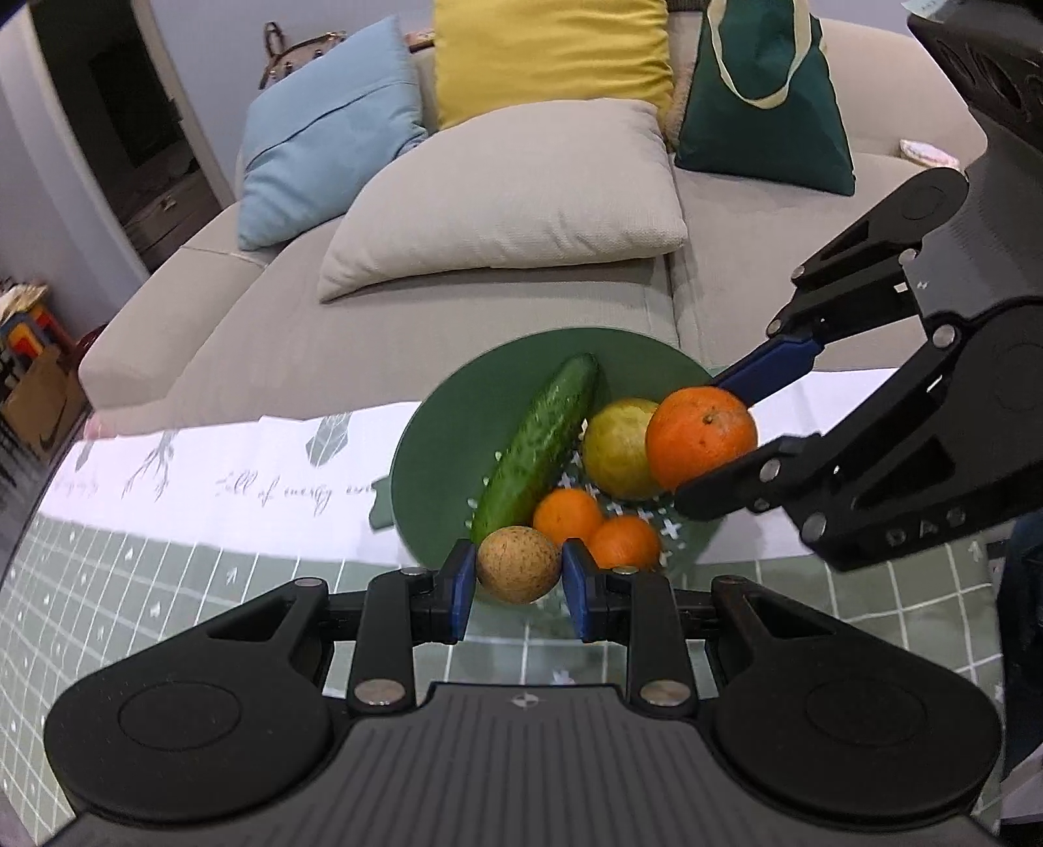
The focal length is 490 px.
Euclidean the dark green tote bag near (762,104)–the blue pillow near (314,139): 30.5 inches
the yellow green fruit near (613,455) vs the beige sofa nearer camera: The yellow green fruit
